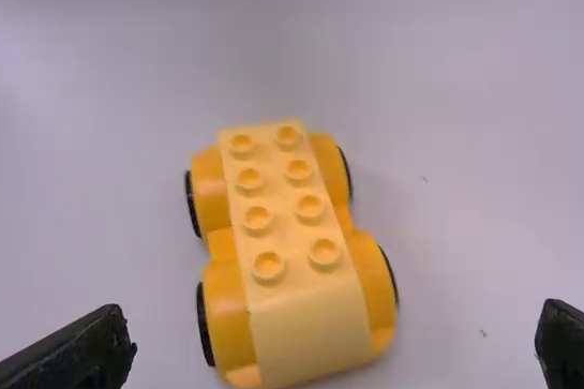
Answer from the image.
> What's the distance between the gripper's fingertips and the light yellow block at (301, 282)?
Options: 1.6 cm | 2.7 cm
2.7 cm
